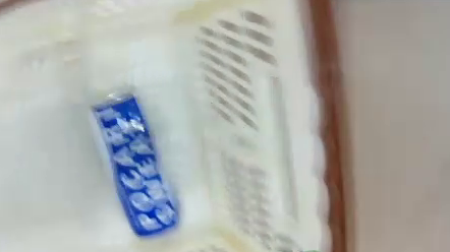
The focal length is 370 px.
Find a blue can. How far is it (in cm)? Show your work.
Location: (134, 166)
Opposite edges: (110, 99), (160, 232)
Size in the image = √((160 − 110)² + (232 − 99)²) = 142 px
Real size ≈ 11.8 cm
Distance from the camera = focal length × real size ÷ size in the image = 370 × 11.8 ÷ 142 = 30.7 cm
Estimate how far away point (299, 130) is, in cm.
20.2
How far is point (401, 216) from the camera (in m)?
0.507
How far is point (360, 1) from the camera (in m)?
0.404
